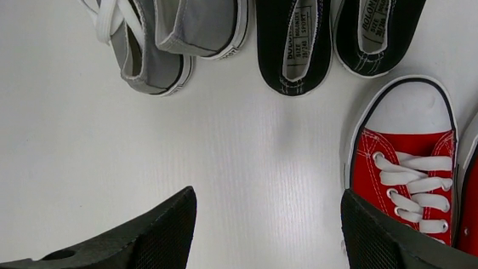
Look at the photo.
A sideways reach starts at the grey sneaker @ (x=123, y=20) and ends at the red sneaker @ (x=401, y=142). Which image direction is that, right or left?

right

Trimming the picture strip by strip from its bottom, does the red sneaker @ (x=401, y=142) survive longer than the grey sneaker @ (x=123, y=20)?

no

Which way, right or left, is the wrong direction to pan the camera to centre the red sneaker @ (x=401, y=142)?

left

